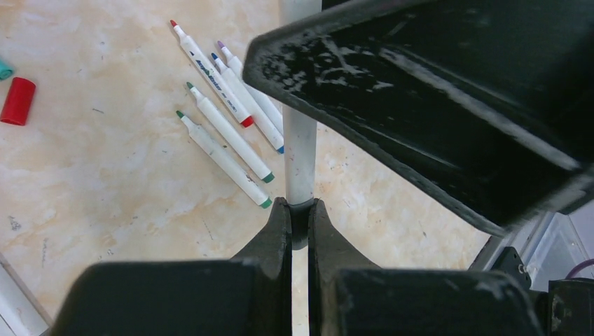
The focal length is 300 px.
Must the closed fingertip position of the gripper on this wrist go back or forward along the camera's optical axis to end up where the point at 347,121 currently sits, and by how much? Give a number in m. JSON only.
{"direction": "back", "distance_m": 0.067}

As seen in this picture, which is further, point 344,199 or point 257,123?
point 344,199

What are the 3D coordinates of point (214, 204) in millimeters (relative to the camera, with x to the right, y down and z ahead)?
(-74, 30, 256)

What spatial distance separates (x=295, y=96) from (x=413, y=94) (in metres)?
0.03

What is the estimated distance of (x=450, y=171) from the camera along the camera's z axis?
8.1 centimetres

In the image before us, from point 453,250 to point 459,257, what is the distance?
0.051 ft

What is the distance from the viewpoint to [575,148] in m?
0.06

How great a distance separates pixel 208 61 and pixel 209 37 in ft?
0.11

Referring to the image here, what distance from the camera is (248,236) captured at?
26.5 cm

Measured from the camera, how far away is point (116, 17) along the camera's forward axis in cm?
24.4

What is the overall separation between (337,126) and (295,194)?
4.7cm

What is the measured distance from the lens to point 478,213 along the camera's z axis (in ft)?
0.26

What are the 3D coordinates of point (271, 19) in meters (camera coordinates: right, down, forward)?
(-0.033, -0.158, 0.320)

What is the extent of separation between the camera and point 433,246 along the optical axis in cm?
37.9

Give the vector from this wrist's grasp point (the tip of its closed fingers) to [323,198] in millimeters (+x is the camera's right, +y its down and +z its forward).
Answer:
(22, 12, 162)

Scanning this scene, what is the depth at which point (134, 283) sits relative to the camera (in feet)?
0.11

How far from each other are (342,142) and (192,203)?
17.2cm

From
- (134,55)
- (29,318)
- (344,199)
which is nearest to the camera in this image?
(29,318)

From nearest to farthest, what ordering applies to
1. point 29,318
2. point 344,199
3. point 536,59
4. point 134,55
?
point 536,59
point 29,318
point 134,55
point 344,199

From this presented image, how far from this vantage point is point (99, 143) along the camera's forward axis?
8.76 inches

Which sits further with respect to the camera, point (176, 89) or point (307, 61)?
point (176, 89)

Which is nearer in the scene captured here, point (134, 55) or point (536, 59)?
point (536, 59)

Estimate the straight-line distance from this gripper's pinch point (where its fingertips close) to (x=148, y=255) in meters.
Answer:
0.14

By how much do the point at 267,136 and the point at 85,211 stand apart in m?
0.15

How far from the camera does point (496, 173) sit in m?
0.08

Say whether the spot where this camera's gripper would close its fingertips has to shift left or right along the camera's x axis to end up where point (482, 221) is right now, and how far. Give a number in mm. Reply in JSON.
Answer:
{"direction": "right", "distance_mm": 47}

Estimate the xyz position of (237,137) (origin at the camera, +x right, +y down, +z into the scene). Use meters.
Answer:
(-0.057, -0.027, 0.268)
